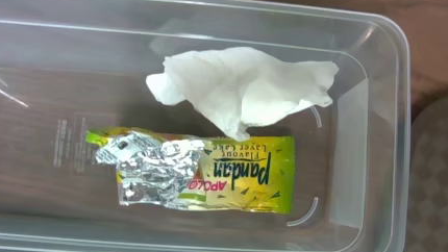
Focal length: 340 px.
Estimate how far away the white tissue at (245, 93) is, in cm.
21.8
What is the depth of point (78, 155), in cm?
25.6
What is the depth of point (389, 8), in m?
0.276
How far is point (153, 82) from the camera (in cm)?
22.0
